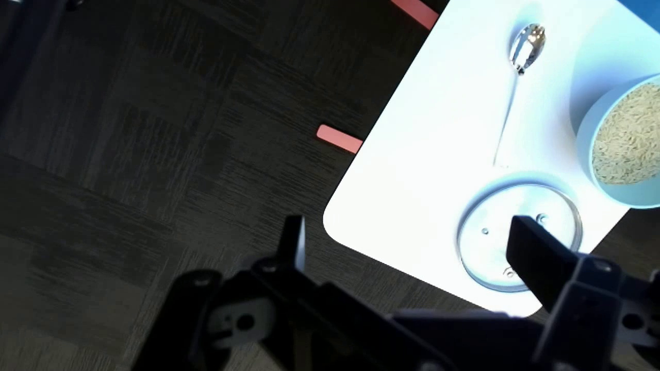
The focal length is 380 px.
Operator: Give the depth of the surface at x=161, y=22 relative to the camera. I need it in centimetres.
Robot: Estimated at 97.2 cm.
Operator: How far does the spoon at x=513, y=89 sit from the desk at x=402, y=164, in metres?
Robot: Somewhere around 0.157 m.
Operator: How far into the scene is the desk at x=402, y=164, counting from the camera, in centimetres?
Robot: Approximately 47.8 cm.
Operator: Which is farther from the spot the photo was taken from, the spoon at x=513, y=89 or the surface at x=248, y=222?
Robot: Probably the surface at x=248, y=222.
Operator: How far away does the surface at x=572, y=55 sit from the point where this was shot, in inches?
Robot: 17.3 in.
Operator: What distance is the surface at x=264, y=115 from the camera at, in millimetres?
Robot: Roughly 1053 mm.
